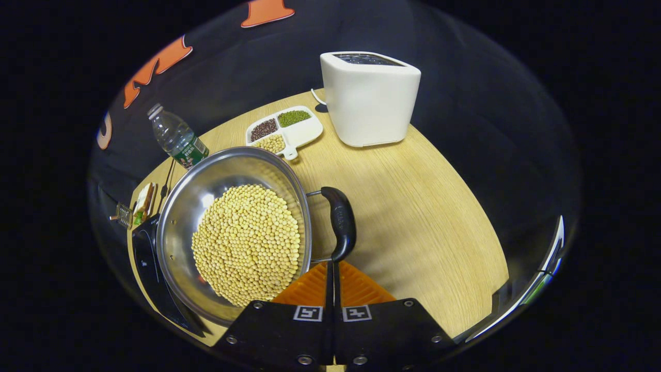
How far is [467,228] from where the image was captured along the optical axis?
0.169 metres

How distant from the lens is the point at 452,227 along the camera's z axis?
17.4 centimetres

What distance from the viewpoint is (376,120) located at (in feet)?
0.673

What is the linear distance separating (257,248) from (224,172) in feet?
0.475

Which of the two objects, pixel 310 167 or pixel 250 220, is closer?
pixel 250 220

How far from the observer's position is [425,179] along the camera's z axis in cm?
21.9

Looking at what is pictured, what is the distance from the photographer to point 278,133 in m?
0.296

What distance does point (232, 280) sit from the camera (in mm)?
160

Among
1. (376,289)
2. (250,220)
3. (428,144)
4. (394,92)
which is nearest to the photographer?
(376,289)

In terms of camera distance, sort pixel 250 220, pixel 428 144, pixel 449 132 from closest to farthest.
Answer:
pixel 250 220, pixel 428 144, pixel 449 132

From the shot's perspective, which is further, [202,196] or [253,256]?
[202,196]

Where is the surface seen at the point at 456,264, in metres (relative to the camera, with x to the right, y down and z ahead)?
(0.161, 0.108, 0.147)

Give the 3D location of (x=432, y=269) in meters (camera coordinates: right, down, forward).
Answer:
(0.123, 0.110, 0.151)

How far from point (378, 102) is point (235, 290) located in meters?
0.336

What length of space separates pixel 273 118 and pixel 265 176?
8.41 inches

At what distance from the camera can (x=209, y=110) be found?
38.9 centimetres

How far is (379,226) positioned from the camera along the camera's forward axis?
193 mm

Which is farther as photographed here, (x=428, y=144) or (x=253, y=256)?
(x=428, y=144)

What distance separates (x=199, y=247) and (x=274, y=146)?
0.239m

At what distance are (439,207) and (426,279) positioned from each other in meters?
0.112

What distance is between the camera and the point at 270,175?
211 millimetres

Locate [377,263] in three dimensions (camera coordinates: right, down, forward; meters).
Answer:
(0.054, 0.096, 0.169)

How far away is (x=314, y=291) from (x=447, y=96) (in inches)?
28.74
